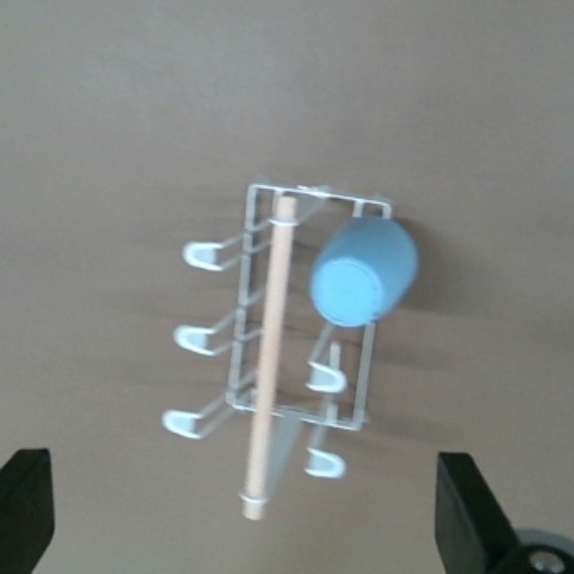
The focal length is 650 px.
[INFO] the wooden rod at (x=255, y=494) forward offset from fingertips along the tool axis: 31.8 cm
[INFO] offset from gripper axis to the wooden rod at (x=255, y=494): left by 1.3 cm, then down by 15.6 cm
